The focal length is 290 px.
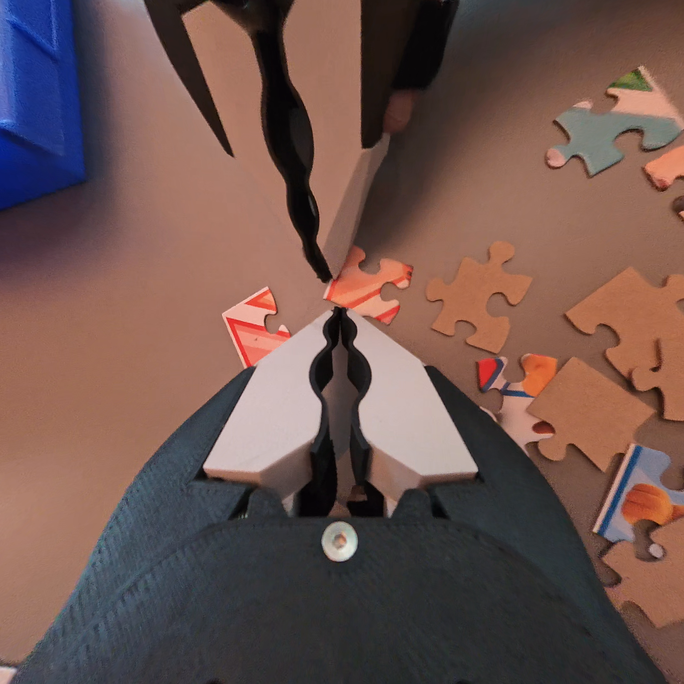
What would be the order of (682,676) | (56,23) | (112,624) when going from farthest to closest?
1. (56,23)
2. (682,676)
3. (112,624)

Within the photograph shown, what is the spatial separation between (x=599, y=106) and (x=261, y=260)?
179 millimetres

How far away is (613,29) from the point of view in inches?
5.16

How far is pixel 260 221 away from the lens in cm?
16.9

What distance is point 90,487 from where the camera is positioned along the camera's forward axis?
0.189m

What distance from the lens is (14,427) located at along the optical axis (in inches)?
8.11

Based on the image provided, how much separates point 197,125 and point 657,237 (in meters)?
0.252

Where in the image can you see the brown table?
(148,259)

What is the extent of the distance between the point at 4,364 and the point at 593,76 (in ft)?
1.304

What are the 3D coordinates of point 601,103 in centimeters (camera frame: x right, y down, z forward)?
(11.9, -10.9, 13.1)

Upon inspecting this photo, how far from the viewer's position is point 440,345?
5.65 inches

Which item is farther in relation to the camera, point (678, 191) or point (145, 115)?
point (145, 115)

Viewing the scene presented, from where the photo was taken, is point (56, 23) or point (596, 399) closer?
point (596, 399)

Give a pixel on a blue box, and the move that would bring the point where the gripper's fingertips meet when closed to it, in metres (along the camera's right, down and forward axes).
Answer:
(37,103), offset (-0.168, -0.116, 0.007)

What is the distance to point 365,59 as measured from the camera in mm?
82

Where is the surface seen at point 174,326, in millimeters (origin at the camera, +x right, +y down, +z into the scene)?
(-104, -9, 179)

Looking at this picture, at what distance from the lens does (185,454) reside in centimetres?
6.8

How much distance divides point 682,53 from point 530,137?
6.5 cm

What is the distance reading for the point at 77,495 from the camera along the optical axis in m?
0.191
